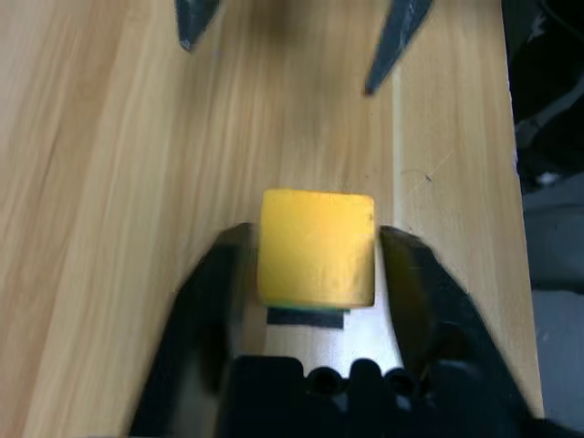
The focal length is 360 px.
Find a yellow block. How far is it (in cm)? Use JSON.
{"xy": [317, 234], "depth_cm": 11.7}
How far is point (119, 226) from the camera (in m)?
0.251
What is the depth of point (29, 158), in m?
0.264
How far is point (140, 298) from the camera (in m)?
0.238
